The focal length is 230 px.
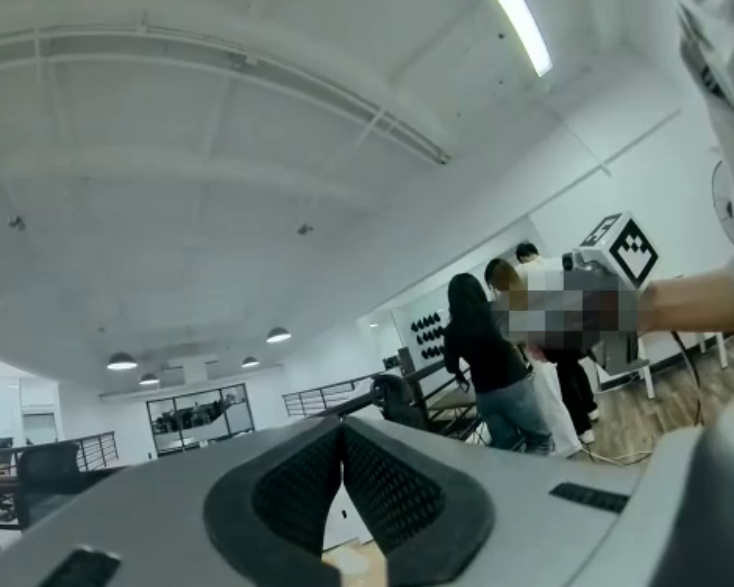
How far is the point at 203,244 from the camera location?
3.186m

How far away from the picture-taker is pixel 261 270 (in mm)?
4442

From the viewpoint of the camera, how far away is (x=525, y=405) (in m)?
1.117

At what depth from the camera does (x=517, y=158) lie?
249.8 centimetres

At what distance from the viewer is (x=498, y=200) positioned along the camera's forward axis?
2731 millimetres

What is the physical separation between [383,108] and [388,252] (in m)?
2.234

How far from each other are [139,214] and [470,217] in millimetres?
4363

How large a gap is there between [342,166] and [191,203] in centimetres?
207.6

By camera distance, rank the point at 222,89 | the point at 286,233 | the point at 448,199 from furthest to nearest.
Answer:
the point at 286,233 → the point at 448,199 → the point at 222,89

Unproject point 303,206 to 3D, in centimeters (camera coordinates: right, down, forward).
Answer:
(-94.3, -133.4, 340.1)

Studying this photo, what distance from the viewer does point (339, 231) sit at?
169.48 inches

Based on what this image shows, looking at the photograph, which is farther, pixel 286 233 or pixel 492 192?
pixel 286 233

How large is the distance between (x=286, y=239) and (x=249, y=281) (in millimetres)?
1434

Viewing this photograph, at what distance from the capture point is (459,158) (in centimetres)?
299.2

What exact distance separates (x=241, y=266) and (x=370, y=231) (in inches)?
98.37

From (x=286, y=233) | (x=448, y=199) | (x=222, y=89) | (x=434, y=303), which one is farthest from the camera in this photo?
(x=434, y=303)

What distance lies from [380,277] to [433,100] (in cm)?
272.7

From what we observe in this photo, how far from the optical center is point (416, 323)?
19.282 ft

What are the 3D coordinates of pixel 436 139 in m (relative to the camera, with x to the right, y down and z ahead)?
(0.926, -1.960, 2.717)

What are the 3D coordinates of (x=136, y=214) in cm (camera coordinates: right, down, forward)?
(-292.5, -105.7, 213.8)

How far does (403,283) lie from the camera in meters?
3.829

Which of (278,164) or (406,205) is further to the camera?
(406,205)

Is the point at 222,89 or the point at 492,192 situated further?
the point at 492,192
